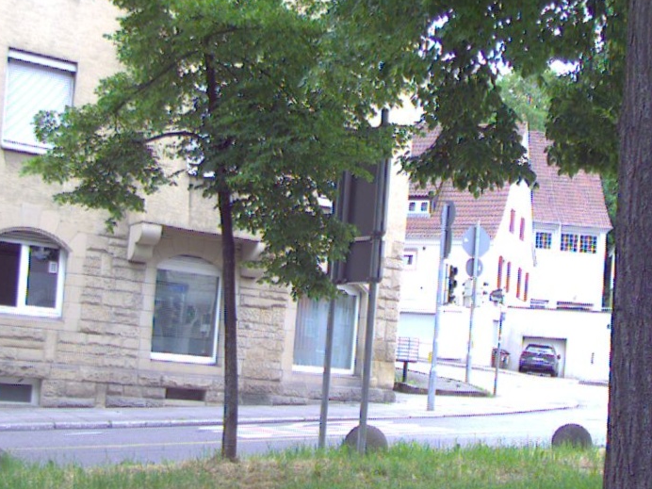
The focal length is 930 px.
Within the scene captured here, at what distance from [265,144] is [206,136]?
3.77 feet

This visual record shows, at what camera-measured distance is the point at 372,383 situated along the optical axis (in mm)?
21270

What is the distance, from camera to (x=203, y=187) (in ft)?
28.7

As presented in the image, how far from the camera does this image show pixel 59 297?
17.8 m

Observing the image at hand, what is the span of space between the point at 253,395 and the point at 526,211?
37.2 metres

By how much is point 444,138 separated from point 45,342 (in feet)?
43.0

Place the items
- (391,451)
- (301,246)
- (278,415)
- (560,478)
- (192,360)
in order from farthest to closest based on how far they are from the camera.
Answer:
(192,360)
(278,415)
(391,451)
(301,246)
(560,478)

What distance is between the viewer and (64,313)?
58.1 ft

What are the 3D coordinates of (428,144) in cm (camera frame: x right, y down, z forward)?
(66, -61, 618)

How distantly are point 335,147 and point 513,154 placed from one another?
1950mm

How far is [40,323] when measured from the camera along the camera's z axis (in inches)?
686

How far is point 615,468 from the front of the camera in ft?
13.0

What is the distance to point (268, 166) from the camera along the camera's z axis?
7.47 m

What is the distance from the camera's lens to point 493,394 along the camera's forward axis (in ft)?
74.5

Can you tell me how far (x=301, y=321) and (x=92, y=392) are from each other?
210 inches

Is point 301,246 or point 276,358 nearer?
point 301,246

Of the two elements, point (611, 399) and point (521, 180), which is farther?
point (521, 180)

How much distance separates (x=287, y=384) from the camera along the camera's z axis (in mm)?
20083

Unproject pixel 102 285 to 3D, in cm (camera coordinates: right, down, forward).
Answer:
(-440, 76, 1809)

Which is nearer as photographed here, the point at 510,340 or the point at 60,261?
the point at 60,261

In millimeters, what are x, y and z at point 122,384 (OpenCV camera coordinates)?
(-4045, 2676, 18121)

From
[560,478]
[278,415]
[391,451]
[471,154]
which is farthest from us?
[278,415]

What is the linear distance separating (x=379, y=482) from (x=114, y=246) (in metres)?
12.4
